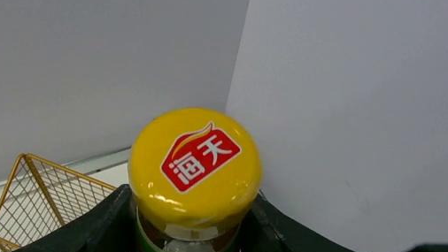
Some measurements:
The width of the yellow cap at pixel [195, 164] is 35mm.
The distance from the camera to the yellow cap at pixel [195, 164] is 91mm.
